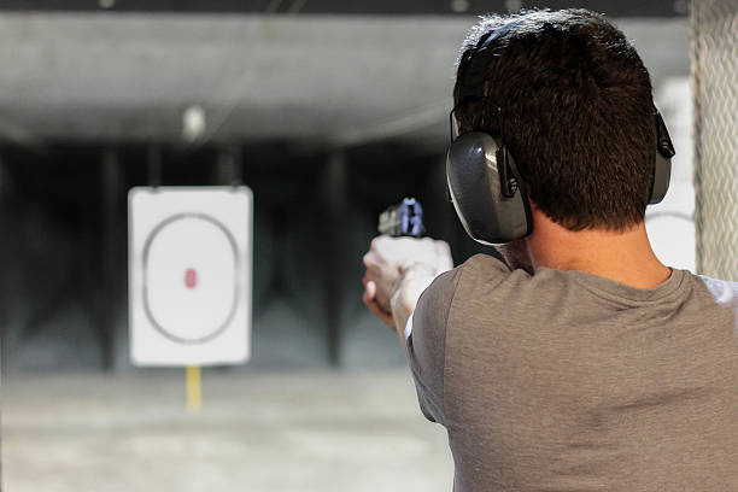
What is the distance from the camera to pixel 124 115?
5.57 meters

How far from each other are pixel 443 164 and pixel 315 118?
105 centimetres

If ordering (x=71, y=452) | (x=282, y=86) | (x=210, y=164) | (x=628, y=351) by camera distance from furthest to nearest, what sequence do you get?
(x=210, y=164) → (x=282, y=86) → (x=71, y=452) → (x=628, y=351)

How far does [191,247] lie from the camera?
15.6ft

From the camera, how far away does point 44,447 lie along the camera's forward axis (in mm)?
3986

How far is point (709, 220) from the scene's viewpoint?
3.60 ft

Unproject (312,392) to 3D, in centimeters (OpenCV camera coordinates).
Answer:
(-34, 88, 542)

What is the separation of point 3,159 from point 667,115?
424cm

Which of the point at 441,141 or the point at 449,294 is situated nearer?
the point at 449,294

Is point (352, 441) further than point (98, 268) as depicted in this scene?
No

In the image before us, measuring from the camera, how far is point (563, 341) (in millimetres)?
504

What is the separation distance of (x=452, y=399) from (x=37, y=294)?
6267mm

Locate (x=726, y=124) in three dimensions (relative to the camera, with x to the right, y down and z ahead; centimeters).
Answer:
(42, -14, 106)

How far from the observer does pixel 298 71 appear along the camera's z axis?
5.07 metres

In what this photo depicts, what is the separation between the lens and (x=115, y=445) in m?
4.05

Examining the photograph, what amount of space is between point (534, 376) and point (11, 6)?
4.55m

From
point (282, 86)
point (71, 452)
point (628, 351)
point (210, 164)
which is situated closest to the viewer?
point (628, 351)

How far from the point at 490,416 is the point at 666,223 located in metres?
1.06

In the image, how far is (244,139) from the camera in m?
6.18

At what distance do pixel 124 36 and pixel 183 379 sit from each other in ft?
7.77

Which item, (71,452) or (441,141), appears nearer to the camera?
(71,452)

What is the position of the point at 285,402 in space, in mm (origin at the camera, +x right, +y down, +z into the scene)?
(-475, 885, 5133)

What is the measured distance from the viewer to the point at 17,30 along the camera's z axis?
4.67m
